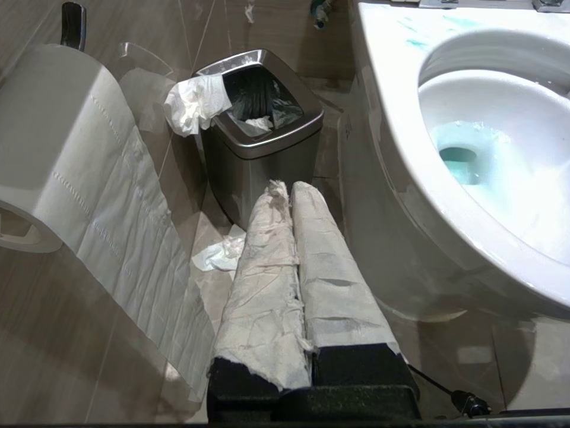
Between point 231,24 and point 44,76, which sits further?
point 231,24

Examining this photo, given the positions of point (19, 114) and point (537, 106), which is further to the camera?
point (537, 106)

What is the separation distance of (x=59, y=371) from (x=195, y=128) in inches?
15.97

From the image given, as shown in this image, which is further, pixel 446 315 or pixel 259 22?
pixel 259 22

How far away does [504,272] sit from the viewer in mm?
379

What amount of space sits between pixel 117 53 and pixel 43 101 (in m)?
0.263

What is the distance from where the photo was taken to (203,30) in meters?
0.781

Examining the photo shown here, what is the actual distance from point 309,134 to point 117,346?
1.418ft

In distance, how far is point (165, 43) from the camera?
56.9 centimetres

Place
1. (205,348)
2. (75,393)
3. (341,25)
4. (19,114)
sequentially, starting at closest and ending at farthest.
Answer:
1. (19,114)
2. (75,393)
3. (205,348)
4. (341,25)

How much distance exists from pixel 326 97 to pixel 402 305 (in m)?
0.646

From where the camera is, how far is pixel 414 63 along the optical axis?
53.2 centimetres

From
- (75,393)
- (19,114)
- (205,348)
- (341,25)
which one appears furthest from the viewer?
(341,25)

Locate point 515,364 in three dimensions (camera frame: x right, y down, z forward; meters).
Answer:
(0.416, 0.274, 0.728)

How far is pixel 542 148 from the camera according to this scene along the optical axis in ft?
2.048

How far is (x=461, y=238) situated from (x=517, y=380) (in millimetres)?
483

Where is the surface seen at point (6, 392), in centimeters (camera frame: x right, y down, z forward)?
(-22.4, 14.4, 28.7)

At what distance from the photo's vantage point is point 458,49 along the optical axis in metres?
0.591

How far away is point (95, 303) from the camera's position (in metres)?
0.420

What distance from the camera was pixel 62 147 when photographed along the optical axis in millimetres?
192

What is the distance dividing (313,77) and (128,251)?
3.283 ft

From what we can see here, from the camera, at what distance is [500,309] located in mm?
450

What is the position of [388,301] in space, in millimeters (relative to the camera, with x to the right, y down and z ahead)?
(194, 164, 744)
